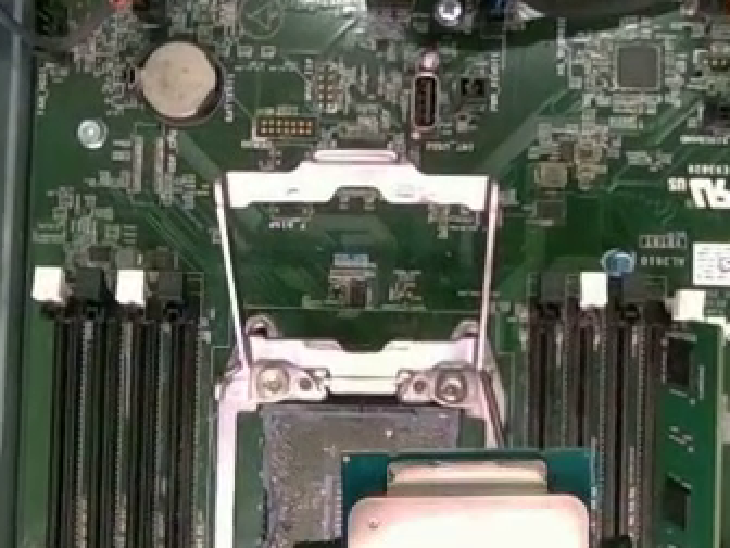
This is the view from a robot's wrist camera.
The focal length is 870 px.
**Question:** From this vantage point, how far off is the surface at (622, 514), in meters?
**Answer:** Roughly 0.226 m.

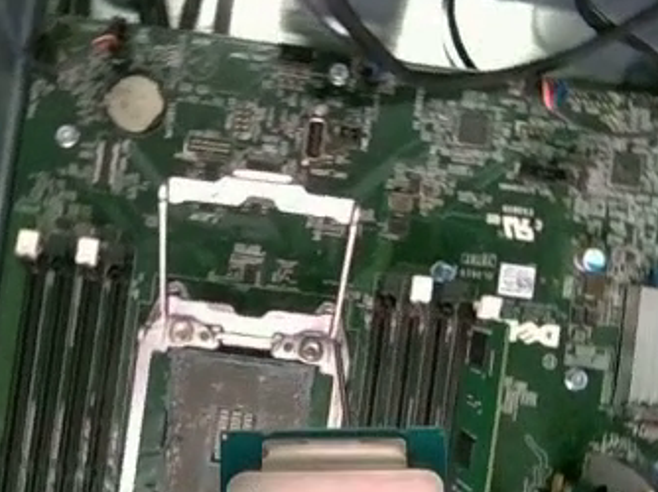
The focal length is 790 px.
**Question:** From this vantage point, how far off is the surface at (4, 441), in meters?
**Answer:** Roughly 0.270 m.

